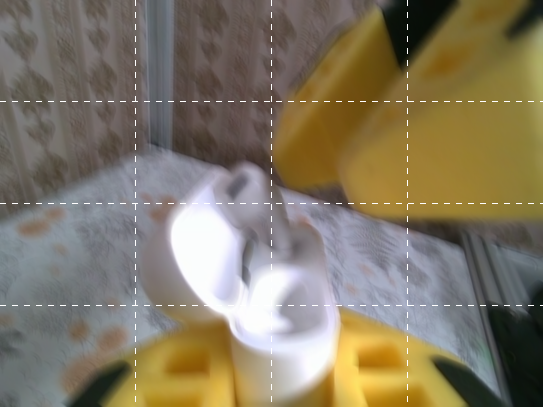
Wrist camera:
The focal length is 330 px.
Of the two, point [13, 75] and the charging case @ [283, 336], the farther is point [13, 75].
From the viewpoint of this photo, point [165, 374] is 6.6 centimetres away.
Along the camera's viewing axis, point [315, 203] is 68.5 centimetres out.
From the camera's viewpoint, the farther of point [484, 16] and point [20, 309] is point [20, 309].
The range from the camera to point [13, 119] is 49.2 centimetres.
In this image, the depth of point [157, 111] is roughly 77.6 centimetres.
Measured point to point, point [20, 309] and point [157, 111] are 52.7 centimetres apart.
